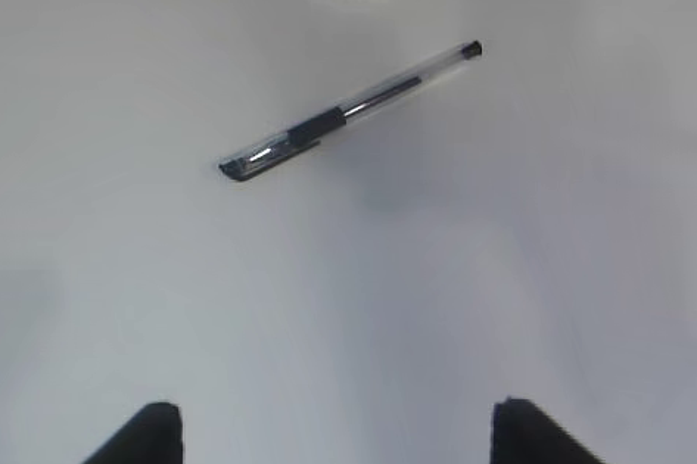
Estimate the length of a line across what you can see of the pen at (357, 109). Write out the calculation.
Actual span ≈ 15.0 cm
Opposite edges: (226, 174), (480, 50)
Apparent span = √((480 - 226)² + (174 - 50)²) = 283 px
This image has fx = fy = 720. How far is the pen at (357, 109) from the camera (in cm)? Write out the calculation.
Depth = focal length × actual span / apparent span = 720 × 15.0 / 283 = 38.2 cm
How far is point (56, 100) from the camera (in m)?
0.366
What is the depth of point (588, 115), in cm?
38.6
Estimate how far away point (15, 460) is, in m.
0.337
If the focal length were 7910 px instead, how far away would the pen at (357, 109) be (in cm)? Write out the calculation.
Depth = focal length × actual span / apparent span = 7910 × 15.0 / 283 = 419.3 cm
